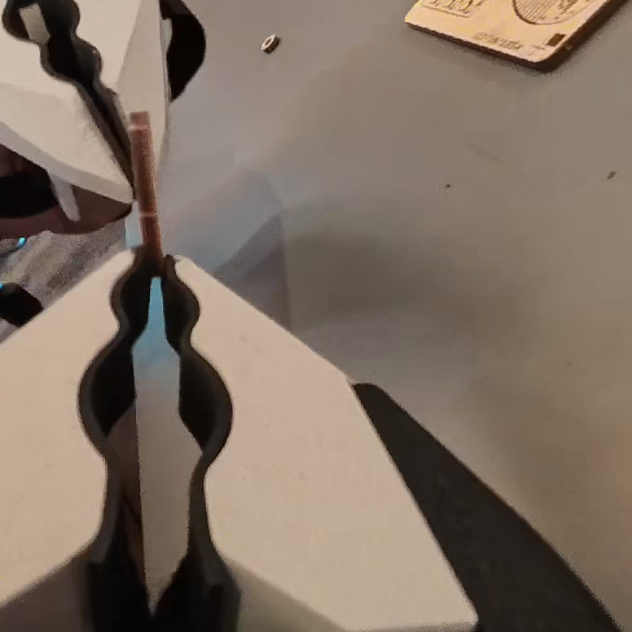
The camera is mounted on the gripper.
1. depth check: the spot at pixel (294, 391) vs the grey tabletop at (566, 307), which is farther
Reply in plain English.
It would be the grey tabletop at (566, 307).
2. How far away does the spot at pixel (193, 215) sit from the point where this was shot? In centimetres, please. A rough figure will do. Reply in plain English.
33 centimetres or so.
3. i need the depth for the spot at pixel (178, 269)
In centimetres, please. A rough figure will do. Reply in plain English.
That's 12 centimetres.
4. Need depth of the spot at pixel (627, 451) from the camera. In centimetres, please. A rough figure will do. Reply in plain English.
Estimated at 15 centimetres.
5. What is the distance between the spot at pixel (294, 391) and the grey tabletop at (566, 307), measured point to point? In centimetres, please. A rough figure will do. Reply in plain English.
Roughly 10 centimetres.
